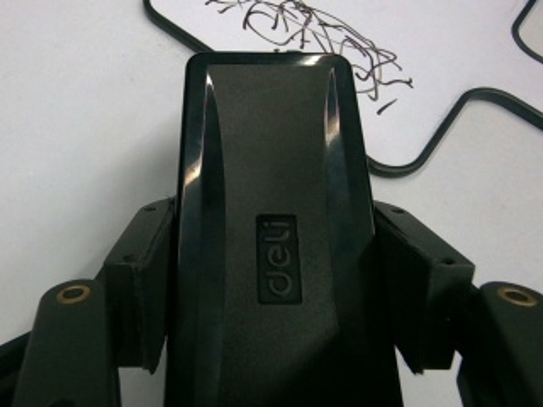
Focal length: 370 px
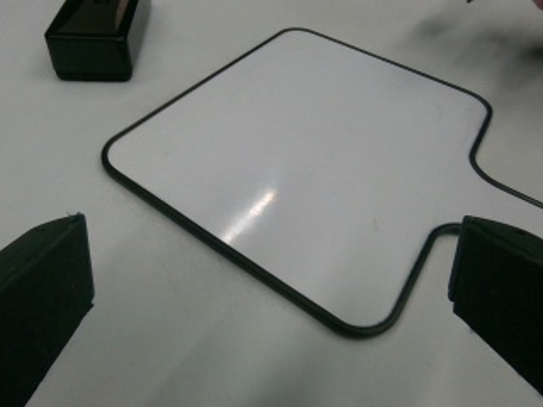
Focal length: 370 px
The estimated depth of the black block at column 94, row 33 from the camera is 8.4 inches.
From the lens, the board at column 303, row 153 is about 8.1 inches away.
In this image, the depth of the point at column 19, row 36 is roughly 10.1 inches.
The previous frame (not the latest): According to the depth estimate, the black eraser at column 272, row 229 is 3.2 inches from the camera.
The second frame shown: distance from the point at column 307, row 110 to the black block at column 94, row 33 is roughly 5.4 inches
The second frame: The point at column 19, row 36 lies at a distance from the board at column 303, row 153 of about 9.1 inches.
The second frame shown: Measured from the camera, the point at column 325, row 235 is 6.7 inches away.
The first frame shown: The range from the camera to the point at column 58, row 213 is 5.3 inches.
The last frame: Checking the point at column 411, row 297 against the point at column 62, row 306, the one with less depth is the point at column 62, row 306.
